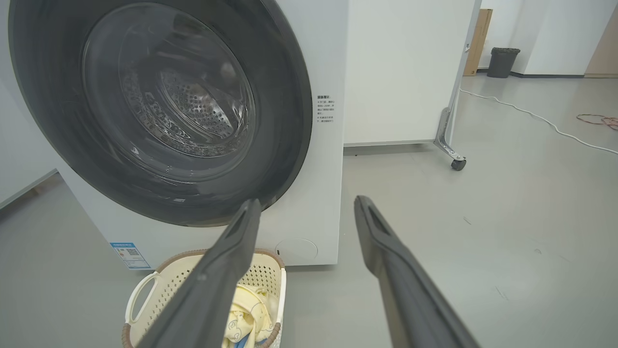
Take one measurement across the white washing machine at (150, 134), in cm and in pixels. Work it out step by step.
Physical span ~ 50.9 cm
Edge pixels: (44, 134), (342, 134)
Span in the image = 342 - 44 = 298 px
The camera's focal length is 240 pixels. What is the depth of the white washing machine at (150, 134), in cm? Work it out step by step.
Distance = focal length * physical span / span in the image = 240 * 50.9 / 298 = 41.0 cm
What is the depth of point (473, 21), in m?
0.881
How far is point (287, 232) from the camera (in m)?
0.554
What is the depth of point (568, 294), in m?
0.539
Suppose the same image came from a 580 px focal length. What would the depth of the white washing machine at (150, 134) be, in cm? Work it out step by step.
Distance = focal length * physical span / span in the image = 580 * 50.9 / 298 = 99.1 cm
